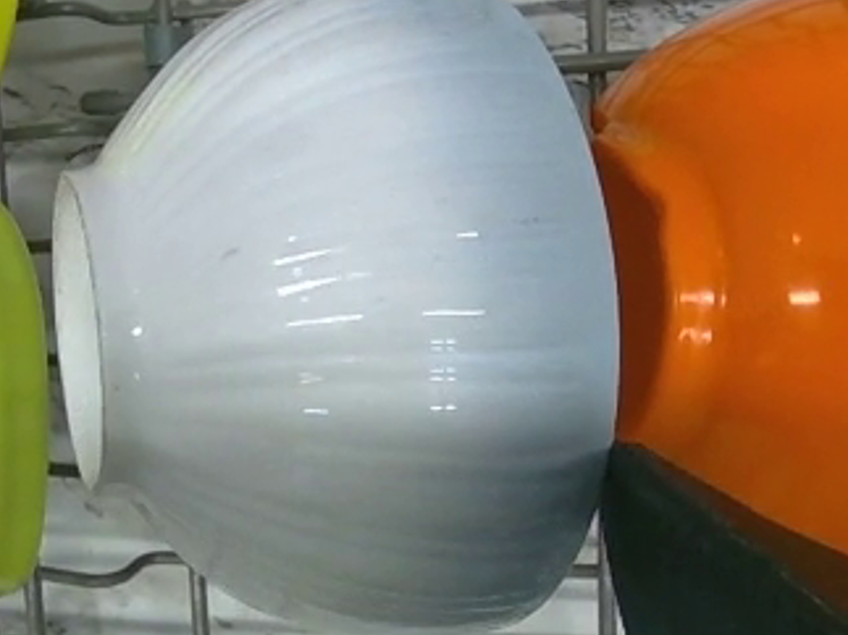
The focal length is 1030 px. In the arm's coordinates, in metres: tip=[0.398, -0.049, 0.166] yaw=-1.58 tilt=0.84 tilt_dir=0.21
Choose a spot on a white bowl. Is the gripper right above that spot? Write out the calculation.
White bowl: pixel (334, 271)
Going straight down, the gripper lands at: (292, 465)
Error right in the picture ~ 0.009 m
Error up in the picture ~ 0.028 m
Picture right, in the arm's axes = (cos(yaw), sin(yaw)) = (cos(-1.58), sin(-1.58)) = (-0.009, -1.000)
Picture up, in the arm's axes = (-sin(yaw), cos(yaw)) = (1.000, -0.009)
Move = error right * picture right + error up * picture up = 0.009 * (-0.009, -1.000) + 0.028 * (1.000, -0.009) = (0.028, -0.009) m
New position = tip + move = (0.398, -0.049) + (0.028, -0.009) = (0.426, -0.058) m
Distance to move = sqrt(0.028**2 + (-0.009)**2) = 0.029 m
Lined up (within 0.02 m)? 0.029 >= 0.02, so no
